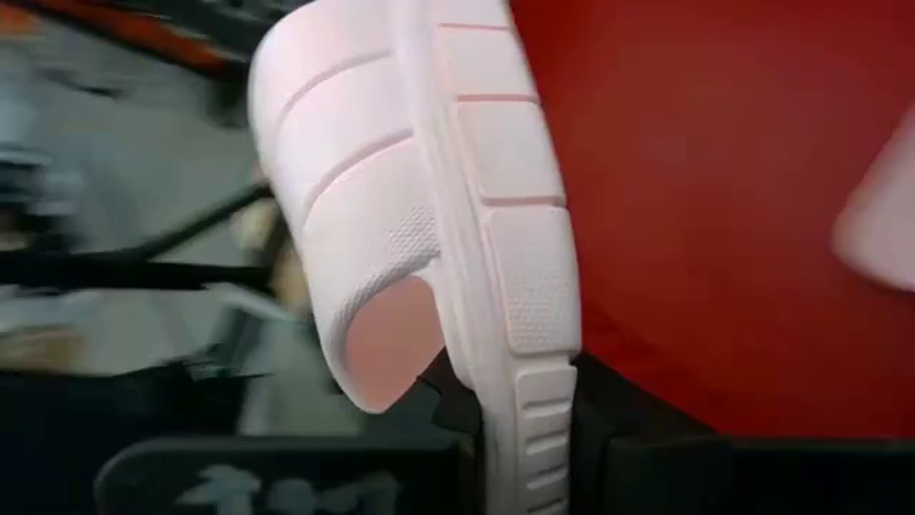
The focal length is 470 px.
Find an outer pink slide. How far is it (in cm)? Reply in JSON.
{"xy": [405, 145], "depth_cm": 8.8}
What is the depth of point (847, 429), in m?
0.32
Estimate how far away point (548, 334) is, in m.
0.08
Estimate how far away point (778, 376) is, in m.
0.34
